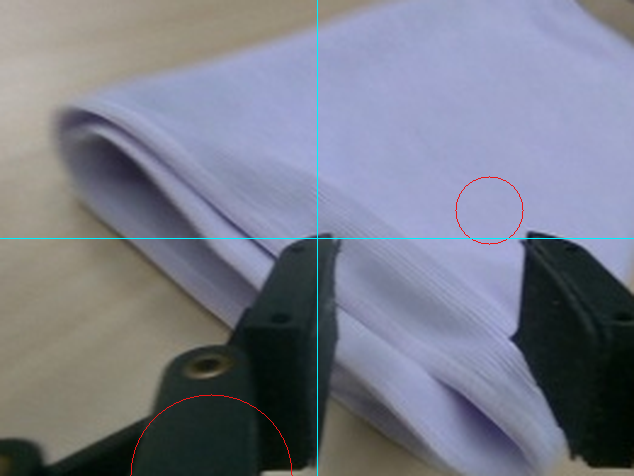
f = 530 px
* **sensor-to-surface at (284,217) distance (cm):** 17.2
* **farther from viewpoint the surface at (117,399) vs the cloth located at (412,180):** cloth located at (412,180)
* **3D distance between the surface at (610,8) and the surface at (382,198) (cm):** 41.6
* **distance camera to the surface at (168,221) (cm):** 19.0
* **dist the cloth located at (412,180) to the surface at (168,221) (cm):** 10.6
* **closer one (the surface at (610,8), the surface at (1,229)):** surface at (1,229)
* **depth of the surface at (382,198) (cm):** 22.3
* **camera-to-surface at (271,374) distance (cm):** 7.3
